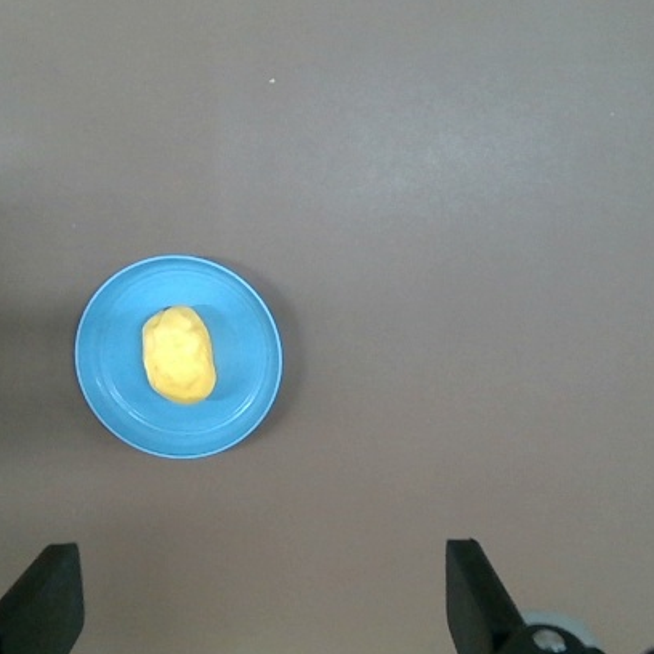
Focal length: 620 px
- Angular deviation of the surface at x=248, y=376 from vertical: 74 deg
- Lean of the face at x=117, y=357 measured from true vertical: 80 deg
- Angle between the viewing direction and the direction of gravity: 10 deg
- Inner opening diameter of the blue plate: 18.4cm
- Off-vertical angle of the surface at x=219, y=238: 90 deg
